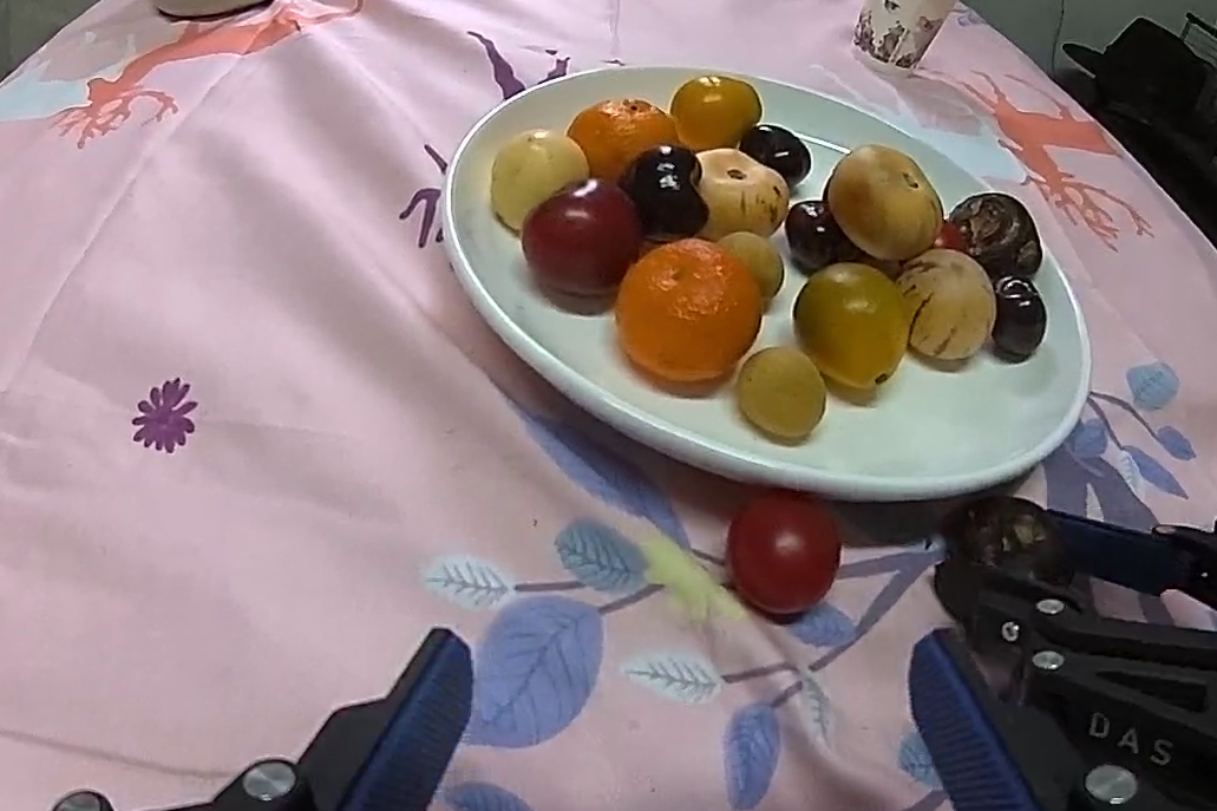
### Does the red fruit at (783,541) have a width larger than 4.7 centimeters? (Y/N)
N.

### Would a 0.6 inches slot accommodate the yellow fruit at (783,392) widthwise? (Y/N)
N.

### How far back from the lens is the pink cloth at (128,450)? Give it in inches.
Roughly 7 inches.

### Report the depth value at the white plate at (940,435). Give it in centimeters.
Roughly 24 centimeters.

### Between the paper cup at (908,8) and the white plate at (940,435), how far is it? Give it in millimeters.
Roughly 373 millimeters.

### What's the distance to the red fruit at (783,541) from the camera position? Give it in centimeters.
Roughly 18 centimeters.

